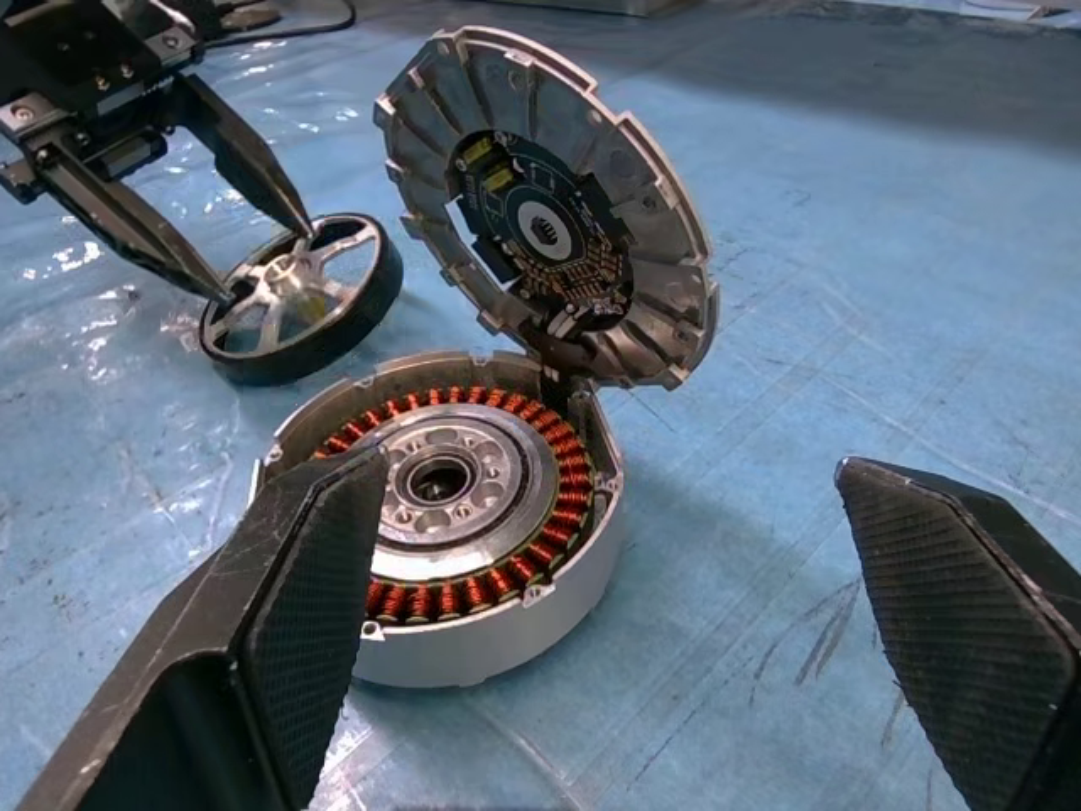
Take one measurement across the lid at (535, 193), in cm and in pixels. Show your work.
Physical size ≈ 8.9 cm
Edges: (419, 52), (687, 376)
Size in pixels = √((687 - 419)² + (376 - 52)²) = 420 px
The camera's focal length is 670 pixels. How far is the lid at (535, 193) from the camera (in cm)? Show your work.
Depth = focal length × physical size / size in pixels = 670 × 8.9 / 420 = 14.2 cm
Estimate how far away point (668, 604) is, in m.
0.17
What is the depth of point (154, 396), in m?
0.26
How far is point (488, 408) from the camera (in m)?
0.19
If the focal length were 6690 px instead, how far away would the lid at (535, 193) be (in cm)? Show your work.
Depth = focal length × physical size / size in pixels = 6690 × 8.9 / 420 = 141.8 cm
